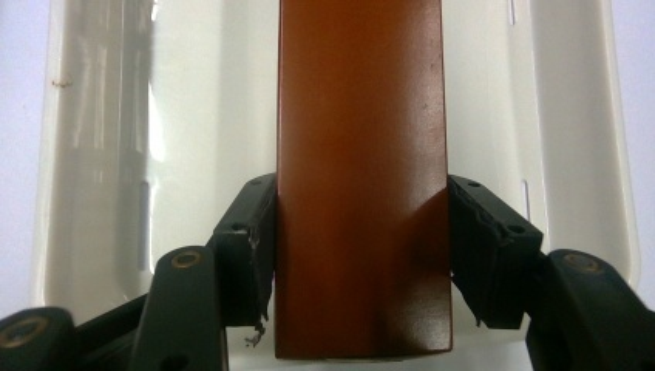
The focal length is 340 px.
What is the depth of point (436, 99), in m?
0.085
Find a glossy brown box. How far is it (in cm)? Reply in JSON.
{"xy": [362, 275], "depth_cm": 7.8}
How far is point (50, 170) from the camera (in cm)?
9.7
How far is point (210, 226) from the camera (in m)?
0.137
